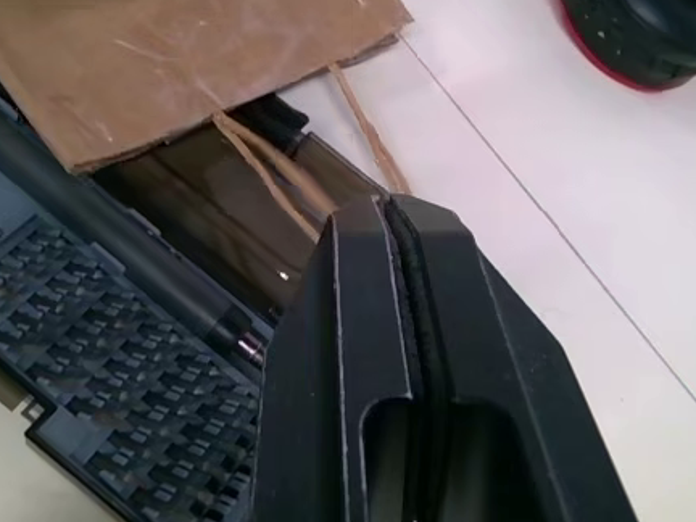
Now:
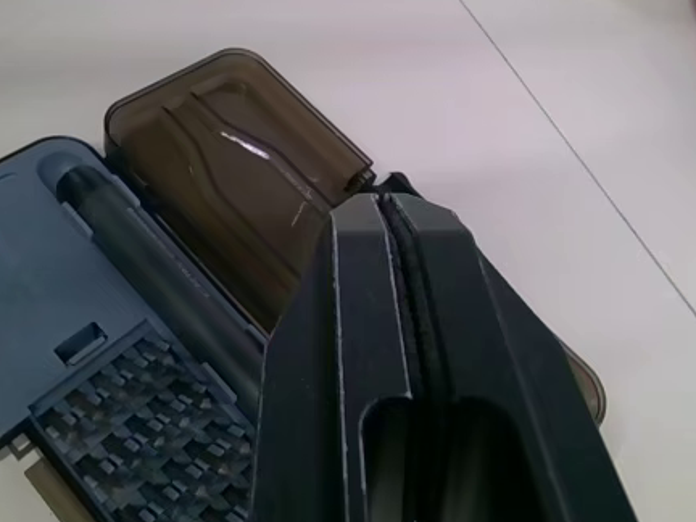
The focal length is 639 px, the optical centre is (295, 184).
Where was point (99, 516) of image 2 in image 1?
[16, 376]
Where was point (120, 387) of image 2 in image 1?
[19, 270]
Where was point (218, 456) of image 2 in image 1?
[113, 316]
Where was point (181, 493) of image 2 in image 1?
[83, 346]
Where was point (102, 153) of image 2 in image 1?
out of view
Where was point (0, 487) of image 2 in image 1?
out of view
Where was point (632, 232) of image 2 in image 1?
[464, 118]
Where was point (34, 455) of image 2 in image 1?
out of view
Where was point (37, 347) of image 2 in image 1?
out of view
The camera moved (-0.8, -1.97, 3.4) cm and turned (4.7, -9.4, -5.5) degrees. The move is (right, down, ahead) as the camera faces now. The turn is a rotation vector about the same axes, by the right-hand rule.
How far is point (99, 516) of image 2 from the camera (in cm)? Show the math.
In image 1: (16, 376)
Lens distortion: small
Without the rotation = (16, 376) rotated by (-4.7, 9.4, 5.5) degrees = (109, 399)
Disparity in y = 399 - 516 = -117 px
Pixels from centre = 399 - 184 = 215 px
Depth = (focal length * move down - pixels from centre * move ahead) / disparity = (639 * (-1.97) - 215 * 3.4) / (-117) = (-1258.83 - 731) / (-117) = -1989.83 / (-117) = 17.0 cm
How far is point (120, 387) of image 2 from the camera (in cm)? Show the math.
In image 1: (19, 270)
Lens distortion: small
Without the rotation = (19, 270) rotated by (-4.7, 9.4, 5.5) degrees = (125, 297)
Disparity in y = 297 - 387 = -90 px
Pixels from centre = 297 - 184 = 113 px
Depth = (focal length * move down - pixels from centre * move ahead) / disparity = (639 * (-1.97) - 113 * 3.4) / (-90) = (-1258.83 - 384.2) / (-90) = -1643.03 / (-90) = 18.3 cm
